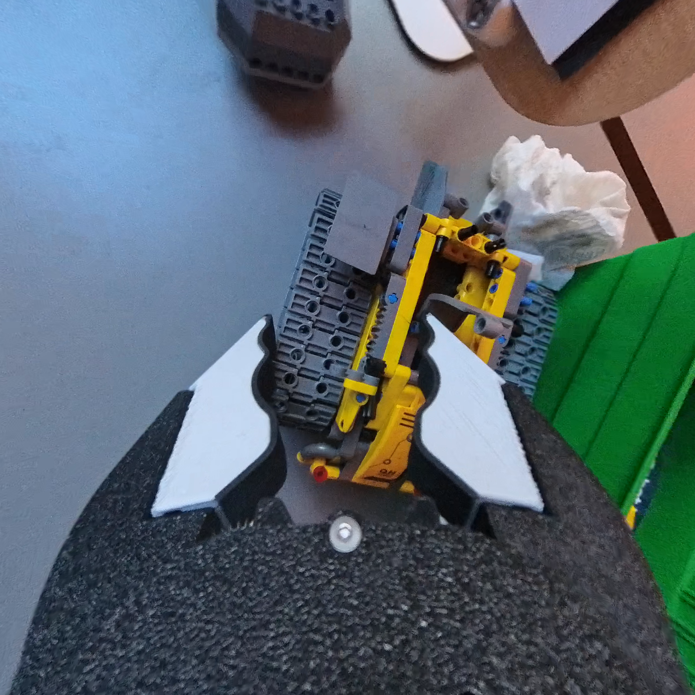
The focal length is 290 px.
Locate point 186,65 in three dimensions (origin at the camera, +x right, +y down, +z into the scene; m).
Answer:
(-0.085, -0.150, 0.154)

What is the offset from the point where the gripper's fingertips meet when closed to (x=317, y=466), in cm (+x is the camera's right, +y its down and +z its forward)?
(-1.6, 7.8, 0.5)

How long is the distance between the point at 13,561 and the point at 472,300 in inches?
11.12

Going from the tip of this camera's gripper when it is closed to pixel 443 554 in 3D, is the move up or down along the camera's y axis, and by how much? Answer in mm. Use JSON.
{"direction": "down", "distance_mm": 49}

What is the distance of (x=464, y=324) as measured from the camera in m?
0.152

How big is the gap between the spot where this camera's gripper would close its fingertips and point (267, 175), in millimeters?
100

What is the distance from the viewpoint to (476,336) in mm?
152

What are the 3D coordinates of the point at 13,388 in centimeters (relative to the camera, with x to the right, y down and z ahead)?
(-17.1, 2.1, 14.9)

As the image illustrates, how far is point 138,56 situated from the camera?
149 millimetres

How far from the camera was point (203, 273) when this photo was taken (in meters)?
0.167

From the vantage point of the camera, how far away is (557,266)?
21.1 centimetres

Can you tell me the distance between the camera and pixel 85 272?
152 mm

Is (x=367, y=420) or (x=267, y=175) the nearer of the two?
(x=367, y=420)

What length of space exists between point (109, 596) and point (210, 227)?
165 mm

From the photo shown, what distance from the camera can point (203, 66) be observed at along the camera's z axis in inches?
6.17

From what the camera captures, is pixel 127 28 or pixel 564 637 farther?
pixel 127 28

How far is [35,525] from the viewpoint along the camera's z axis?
158mm

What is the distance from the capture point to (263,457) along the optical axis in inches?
2.70

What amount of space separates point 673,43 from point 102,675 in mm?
236

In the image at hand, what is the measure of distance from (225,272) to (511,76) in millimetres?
173

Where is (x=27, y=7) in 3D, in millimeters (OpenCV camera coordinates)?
(-149, -159, 136)

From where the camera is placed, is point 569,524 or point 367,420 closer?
point 569,524

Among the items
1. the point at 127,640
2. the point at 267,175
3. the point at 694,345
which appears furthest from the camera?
the point at 267,175

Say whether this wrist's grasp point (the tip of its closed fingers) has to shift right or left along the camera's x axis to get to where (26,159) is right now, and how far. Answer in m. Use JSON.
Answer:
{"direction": "left", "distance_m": 0.155}

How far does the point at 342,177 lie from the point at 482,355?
0.135 metres

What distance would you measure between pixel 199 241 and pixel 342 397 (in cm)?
11.9

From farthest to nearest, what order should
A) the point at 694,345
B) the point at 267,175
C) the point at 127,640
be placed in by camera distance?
the point at 267,175 > the point at 694,345 > the point at 127,640
